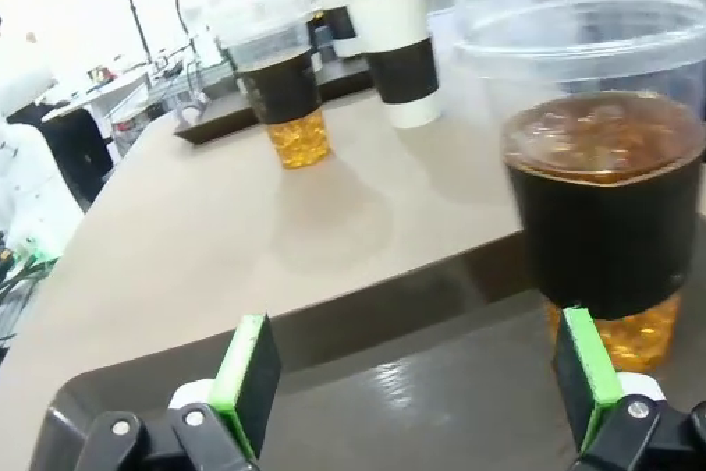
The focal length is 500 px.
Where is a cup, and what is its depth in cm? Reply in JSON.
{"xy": [386, 2], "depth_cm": 46.4}
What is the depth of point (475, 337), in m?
0.245
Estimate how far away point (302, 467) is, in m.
0.192
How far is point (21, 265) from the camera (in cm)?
69.1
